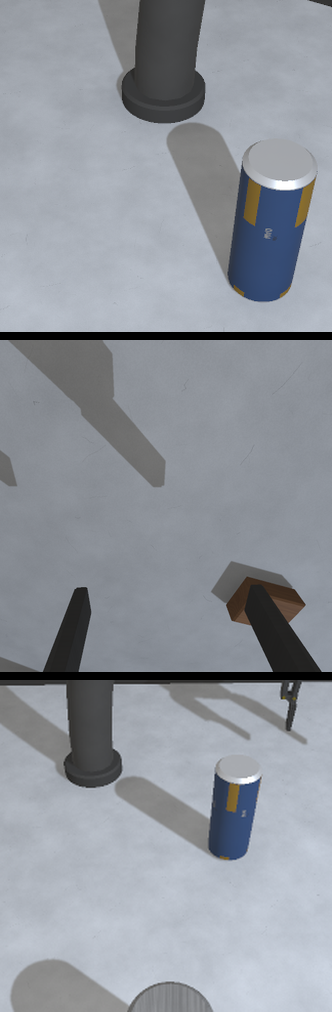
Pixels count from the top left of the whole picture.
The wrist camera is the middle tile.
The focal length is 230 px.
Give the horizontal offset in the image from the fingertips to the block. Report lengths in metres. No need to be exact. Use a full sentence. Answer: Centering the tool tip on the block calls for a sideways translation of 0.09 m to the right.
tcp to the block along the approach axis, how far
Report lengths in metres. No need to be exact. Use a full sentence. Answer: The along-axis distance from the fingertips to the block works out to 0.04 m.
